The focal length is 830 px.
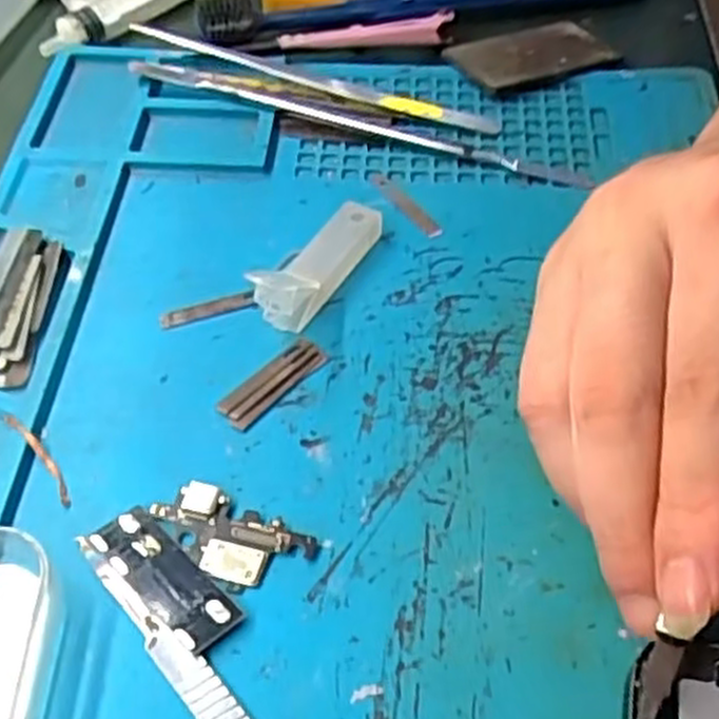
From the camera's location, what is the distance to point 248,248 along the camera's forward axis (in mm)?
281

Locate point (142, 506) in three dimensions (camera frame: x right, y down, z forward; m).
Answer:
(-0.056, 0.039, 0.209)

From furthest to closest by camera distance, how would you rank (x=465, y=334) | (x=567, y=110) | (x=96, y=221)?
1. (x=567, y=110)
2. (x=96, y=221)
3. (x=465, y=334)

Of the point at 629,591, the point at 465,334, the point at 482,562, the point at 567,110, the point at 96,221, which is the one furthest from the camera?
the point at 567,110

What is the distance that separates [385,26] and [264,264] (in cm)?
13.2

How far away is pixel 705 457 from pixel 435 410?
83 millimetres

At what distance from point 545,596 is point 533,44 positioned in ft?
0.780

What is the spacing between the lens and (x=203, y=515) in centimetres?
20.7

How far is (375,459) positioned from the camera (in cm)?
22.3

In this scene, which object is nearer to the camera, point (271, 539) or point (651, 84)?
point (271, 539)

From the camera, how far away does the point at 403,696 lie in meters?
0.176

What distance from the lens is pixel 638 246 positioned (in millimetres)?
189

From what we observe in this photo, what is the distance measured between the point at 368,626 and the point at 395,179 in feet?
0.553

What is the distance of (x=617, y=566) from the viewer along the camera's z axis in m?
0.177

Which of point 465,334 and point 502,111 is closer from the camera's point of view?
point 465,334

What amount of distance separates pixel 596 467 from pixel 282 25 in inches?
9.84

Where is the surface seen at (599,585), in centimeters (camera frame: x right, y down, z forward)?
(5.8, 5.5, 19.5)

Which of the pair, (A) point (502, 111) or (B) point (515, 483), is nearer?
(B) point (515, 483)

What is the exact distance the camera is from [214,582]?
19.5 cm

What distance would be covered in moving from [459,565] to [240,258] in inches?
5.05

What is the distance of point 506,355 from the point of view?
247 mm

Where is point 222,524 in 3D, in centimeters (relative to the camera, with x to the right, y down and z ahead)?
(-3.5, 4.2, 20.5)

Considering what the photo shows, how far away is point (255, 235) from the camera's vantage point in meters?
0.285
